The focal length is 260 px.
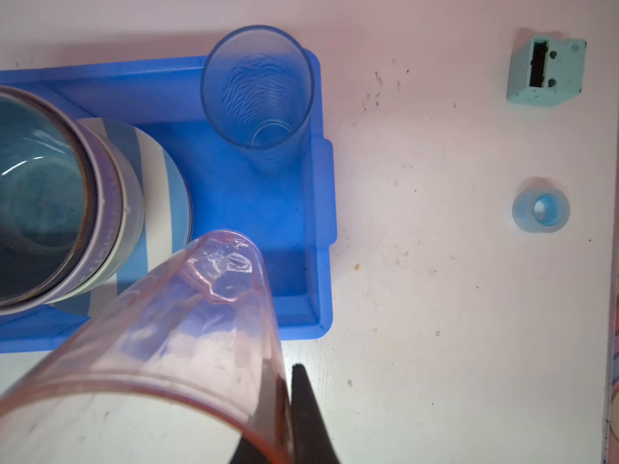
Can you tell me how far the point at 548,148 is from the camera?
0.353 meters

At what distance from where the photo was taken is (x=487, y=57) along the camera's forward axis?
348 millimetres

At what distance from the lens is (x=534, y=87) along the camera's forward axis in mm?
320

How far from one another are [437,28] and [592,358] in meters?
0.428

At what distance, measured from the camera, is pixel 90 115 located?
0.897 ft

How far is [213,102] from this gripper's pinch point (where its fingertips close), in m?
0.187

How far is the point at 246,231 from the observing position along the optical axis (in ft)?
1.045

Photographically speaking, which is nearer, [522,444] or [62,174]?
[62,174]

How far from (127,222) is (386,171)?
0.289m

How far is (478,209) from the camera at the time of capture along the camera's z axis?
0.346 meters

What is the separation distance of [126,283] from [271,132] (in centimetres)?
23.5

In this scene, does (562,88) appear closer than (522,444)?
Yes

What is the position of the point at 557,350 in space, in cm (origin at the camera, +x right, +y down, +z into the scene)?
(30.3, 13.6, 35.4)

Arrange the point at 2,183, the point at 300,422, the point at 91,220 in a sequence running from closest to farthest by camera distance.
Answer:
the point at 300,422
the point at 91,220
the point at 2,183

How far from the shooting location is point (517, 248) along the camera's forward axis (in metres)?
0.350

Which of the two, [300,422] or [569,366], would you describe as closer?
[300,422]

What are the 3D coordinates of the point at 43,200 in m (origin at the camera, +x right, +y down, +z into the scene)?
(-0.240, -0.027, 0.212)

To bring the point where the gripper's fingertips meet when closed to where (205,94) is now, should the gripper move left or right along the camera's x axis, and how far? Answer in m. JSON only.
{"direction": "left", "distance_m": 0.066}

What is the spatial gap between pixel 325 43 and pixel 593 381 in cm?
51.4

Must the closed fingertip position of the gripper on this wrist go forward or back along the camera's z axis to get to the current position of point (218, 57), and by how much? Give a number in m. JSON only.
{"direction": "forward", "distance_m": 0.091}

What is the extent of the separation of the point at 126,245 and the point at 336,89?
0.291 meters

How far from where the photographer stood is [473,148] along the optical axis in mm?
346

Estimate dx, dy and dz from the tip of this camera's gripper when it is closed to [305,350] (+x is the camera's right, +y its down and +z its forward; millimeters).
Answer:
(4, 90, 235)

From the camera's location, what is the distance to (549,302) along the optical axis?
1.158ft

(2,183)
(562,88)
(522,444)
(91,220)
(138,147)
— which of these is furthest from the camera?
(522,444)

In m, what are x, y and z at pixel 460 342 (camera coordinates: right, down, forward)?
(0.186, 0.129, 0.344)
